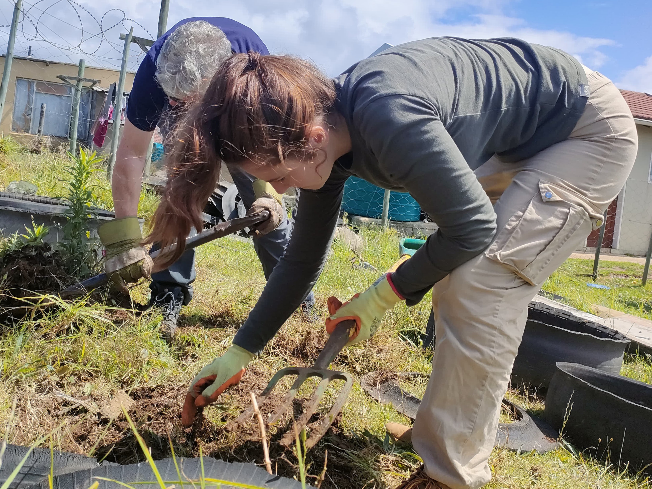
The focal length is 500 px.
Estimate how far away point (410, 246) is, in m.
3.71
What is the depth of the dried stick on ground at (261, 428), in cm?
129.8
